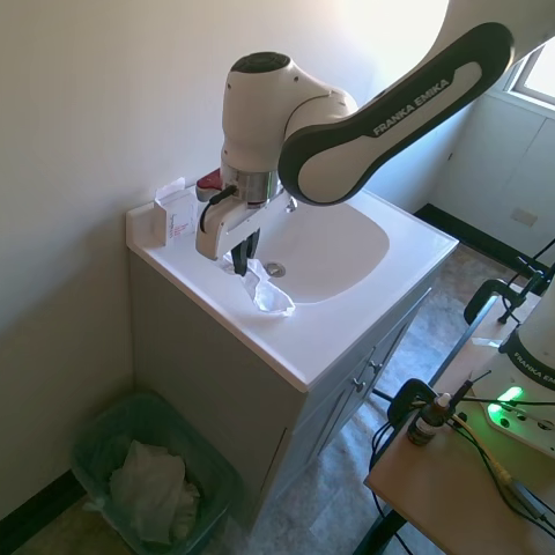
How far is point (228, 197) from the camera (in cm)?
63.0
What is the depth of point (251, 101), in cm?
54.3
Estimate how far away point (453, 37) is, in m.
0.441
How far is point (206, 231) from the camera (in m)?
0.635
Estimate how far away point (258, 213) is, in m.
0.696
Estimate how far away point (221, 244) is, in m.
0.654
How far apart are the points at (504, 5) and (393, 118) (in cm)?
13.7
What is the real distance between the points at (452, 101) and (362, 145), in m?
0.095
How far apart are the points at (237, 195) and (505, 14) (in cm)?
35.5
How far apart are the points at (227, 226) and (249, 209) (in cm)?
4.9
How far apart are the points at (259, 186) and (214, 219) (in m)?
0.076
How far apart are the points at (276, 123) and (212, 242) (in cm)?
18.0
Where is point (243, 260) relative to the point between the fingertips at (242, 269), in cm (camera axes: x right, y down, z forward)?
0.2, -1.5, -4.0
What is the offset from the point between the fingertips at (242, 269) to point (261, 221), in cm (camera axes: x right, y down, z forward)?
3.1, -7.5, -7.4
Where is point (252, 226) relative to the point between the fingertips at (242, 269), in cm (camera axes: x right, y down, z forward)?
1.6, -6.6, -9.1
